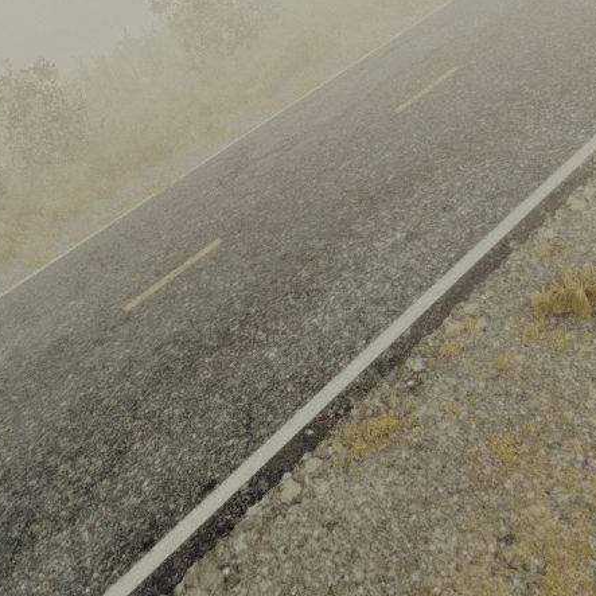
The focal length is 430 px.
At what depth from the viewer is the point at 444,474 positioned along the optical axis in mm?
3455

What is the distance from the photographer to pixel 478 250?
16.0 ft

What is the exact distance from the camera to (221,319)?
570cm

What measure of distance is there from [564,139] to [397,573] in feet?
19.1

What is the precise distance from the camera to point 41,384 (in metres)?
6.19

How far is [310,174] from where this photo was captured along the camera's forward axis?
757 cm

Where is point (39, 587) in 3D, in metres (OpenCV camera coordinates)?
(-2.30, 2.62, 4.07)

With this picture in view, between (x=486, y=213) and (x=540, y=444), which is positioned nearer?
(x=540, y=444)

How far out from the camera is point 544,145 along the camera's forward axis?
18.9ft

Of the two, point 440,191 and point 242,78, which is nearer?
point 440,191

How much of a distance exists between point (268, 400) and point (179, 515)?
132 centimetres

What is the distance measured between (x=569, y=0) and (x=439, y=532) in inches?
427

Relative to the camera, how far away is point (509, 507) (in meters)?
3.08

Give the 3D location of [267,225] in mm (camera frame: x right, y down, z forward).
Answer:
(-442, -1122, 6907)

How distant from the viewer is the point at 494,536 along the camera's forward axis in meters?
3.00

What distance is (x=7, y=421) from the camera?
5.89m

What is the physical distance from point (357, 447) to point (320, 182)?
187 inches

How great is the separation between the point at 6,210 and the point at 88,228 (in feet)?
13.3

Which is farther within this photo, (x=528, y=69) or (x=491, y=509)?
(x=528, y=69)

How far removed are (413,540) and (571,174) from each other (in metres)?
4.79

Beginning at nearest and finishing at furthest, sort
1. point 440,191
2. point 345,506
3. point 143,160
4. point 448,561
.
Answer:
point 448,561
point 345,506
point 440,191
point 143,160

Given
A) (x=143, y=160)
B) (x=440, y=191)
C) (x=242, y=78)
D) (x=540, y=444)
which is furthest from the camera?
(x=242, y=78)

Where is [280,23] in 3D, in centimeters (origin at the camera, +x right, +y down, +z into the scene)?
(-56, -1077, 1765)
